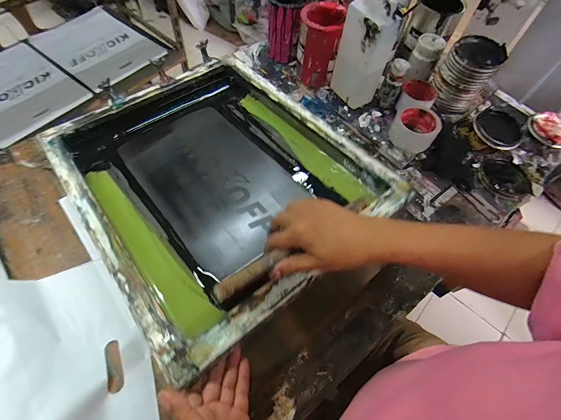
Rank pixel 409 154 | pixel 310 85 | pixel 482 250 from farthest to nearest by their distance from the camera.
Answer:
pixel 310 85
pixel 409 154
pixel 482 250

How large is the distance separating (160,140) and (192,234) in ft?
0.846

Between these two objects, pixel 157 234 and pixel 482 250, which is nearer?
pixel 482 250

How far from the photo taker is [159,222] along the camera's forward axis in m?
0.527

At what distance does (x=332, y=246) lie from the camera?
0.355 m

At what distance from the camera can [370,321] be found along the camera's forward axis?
49.6cm

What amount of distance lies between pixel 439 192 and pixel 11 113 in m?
1.514

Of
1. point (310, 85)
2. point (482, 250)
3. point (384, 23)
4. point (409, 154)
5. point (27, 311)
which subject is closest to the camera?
point (482, 250)

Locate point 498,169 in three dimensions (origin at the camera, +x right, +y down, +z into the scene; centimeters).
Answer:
(47.4, -8.7, 65.8)

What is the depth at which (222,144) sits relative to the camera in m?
0.630

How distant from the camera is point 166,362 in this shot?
1.203ft

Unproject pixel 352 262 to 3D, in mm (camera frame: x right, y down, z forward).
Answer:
(84, 61, 354)

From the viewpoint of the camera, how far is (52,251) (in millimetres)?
531

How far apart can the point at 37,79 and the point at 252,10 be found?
4.347 feet

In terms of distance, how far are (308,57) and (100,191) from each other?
1.715 ft

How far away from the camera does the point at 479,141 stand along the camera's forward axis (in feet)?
2.218

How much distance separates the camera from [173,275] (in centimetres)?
47.1

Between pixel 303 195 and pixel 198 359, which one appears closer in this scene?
pixel 198 359

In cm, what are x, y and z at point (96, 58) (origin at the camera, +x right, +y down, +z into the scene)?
(-80.0, -66.1, 131.5)

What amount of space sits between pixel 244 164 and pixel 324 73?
12.31 inches

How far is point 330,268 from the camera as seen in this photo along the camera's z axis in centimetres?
36.3

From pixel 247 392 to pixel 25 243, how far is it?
46.8 cm
